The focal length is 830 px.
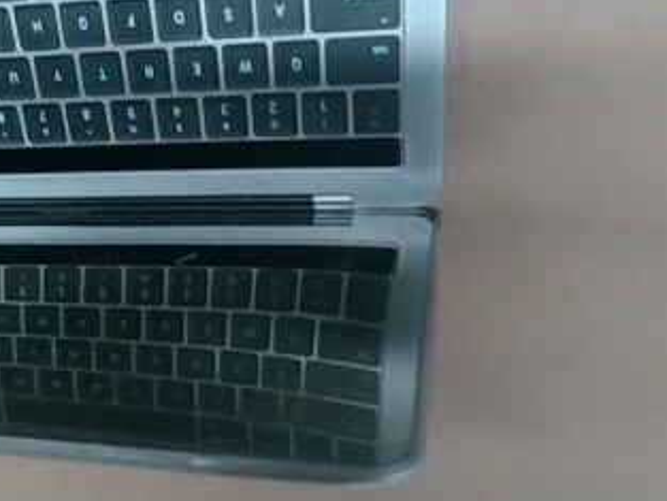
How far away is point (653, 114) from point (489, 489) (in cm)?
17.5

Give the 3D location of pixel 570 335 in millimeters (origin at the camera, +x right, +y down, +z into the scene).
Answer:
(94, 35, 341)

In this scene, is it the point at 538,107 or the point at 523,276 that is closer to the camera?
the point at 538,107

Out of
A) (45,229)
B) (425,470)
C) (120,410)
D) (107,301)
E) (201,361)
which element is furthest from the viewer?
(425,470)

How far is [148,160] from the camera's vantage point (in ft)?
1.08

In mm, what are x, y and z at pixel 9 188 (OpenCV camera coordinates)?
(-138, -27, 342)

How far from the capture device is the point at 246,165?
12.75 inches

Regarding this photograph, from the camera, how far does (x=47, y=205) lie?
0.34 meters

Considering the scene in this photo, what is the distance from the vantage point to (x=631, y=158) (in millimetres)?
312

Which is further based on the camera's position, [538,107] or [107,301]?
[538,107]

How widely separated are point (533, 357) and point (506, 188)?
0.07m

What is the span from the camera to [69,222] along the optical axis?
0.34 metres

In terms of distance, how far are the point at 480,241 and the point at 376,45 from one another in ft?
0.28

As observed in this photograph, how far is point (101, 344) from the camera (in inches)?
8.63

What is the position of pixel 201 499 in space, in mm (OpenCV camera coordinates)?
(-66, 124, 399)

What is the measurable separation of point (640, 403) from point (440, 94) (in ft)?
0.51

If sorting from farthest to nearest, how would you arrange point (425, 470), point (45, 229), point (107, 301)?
point (425, 470), point (45, 229), point (107, 301)

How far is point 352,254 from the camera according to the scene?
0.942 ft

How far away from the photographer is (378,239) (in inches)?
11.78

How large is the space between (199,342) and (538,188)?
6.19 inches

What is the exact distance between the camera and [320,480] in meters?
0.16

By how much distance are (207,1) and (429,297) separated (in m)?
0.14
